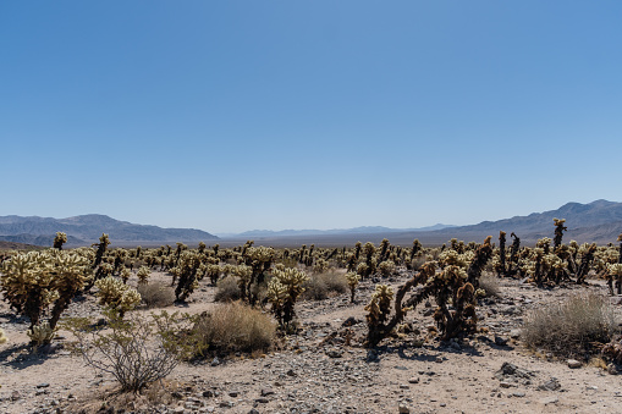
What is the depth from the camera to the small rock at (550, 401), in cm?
618.4
